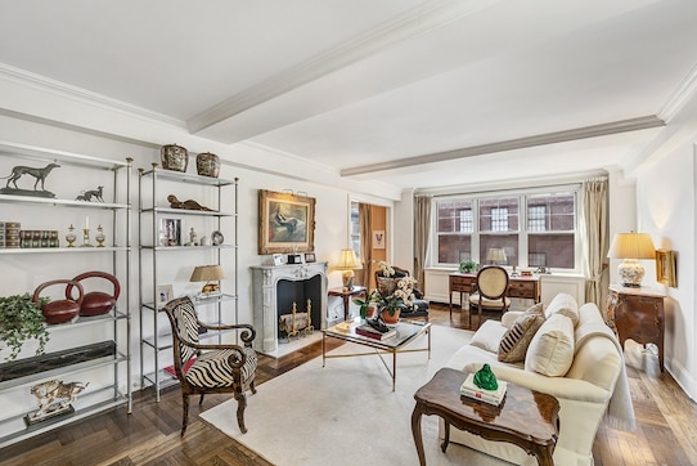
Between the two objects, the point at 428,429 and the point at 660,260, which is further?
the point at 660,260

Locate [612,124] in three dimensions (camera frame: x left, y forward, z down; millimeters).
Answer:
(-2596, 3006, -1060)

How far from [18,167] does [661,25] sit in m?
4.00

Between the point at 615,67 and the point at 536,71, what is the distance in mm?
506

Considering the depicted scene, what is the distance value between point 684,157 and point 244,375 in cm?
433

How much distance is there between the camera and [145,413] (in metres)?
2.61

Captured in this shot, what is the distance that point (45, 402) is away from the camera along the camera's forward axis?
90.5 inches

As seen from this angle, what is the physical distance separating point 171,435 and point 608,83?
4104mm

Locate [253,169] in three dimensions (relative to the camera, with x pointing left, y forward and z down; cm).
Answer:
(117, 403, -79)

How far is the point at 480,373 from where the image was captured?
5.58ft

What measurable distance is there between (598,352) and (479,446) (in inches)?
37.3

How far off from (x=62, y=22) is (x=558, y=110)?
352 cm

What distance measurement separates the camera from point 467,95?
8.24 feet

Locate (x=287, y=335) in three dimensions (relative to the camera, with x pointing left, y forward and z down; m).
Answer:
(0.84, 4.38, 1.43)

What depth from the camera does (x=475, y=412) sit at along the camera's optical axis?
1.51 meters

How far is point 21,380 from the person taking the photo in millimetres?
2181

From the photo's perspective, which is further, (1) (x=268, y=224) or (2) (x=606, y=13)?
(1) (x=268, y=224)

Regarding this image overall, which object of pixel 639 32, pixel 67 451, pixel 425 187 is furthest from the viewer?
pixel 425 187

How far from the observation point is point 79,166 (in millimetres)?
2727

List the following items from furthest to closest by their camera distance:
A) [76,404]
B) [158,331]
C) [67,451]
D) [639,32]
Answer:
[158,331] → [76,404] → [67,451] → [639,32]

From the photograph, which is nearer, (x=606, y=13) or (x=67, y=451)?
(x=606, y=13)

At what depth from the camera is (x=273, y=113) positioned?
2.63 m

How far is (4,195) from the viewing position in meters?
2.15
